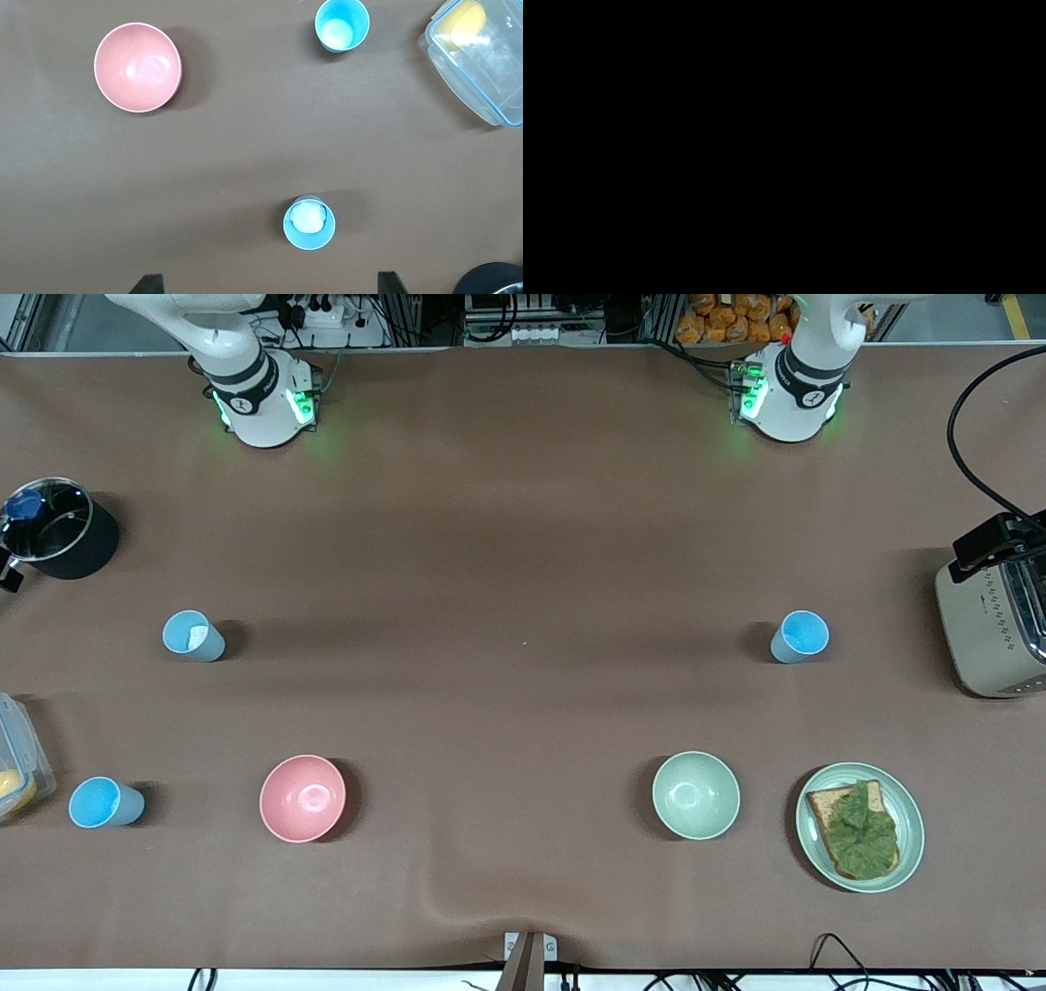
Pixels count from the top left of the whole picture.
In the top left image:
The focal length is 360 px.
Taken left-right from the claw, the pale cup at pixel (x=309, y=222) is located 3.6 cm right.
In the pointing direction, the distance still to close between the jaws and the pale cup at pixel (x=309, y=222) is 41.0 cm.
